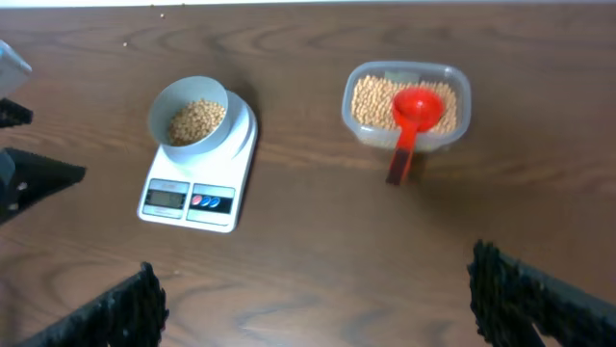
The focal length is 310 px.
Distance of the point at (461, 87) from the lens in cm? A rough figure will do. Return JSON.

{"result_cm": 41}

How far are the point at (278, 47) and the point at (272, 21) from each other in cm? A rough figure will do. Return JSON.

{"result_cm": 7}

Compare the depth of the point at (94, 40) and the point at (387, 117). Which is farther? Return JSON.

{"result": "point at (94, 40)"}

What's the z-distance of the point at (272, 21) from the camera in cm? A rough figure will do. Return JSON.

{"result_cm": 60}

